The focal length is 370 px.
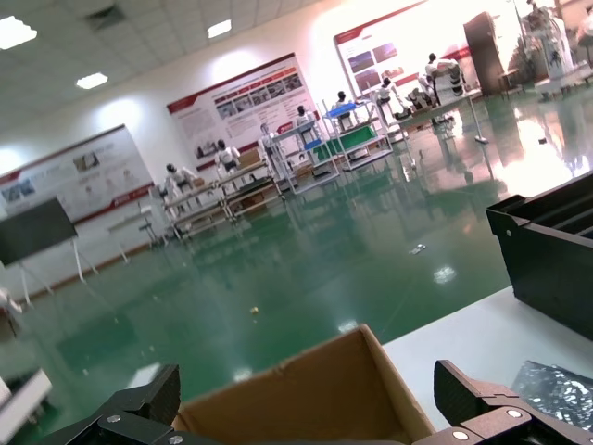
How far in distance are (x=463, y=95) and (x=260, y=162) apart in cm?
342.2

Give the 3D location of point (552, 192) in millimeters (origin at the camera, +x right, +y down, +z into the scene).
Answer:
(392, -43, 545)

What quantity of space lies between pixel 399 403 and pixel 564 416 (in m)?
0.17

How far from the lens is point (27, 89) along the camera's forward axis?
18.487ft

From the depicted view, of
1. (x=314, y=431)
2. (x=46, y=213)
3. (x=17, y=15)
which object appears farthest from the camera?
(x=46, y=213)

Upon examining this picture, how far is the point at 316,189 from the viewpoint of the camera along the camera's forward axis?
632.9 cm

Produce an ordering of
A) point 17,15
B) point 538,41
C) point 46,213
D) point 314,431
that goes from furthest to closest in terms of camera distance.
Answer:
point 46,213 → point 538,41 → point 17,15 → point 314,431

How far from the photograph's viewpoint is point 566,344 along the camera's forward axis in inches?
18.24

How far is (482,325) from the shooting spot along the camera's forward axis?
21.78 inches

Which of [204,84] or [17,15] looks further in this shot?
[204,84]

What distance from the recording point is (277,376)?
1.331 ft

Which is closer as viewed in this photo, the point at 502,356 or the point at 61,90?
the point at 502,356

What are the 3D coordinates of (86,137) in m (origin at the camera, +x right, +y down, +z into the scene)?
(-3.834, -1.536, 6.667)

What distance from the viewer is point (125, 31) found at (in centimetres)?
518.8

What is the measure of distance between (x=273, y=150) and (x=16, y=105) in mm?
4348

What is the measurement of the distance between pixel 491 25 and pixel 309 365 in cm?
751.6

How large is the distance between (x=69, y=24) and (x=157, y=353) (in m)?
4.23

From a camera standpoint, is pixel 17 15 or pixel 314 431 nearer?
pixel 314 431

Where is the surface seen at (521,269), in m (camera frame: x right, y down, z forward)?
(0.334, 0.071, 0.529)

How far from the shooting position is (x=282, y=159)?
21.467 ft

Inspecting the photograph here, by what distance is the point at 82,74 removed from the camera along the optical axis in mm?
5874

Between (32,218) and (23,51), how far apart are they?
2.88m

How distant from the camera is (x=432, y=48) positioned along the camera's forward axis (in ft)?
22.68
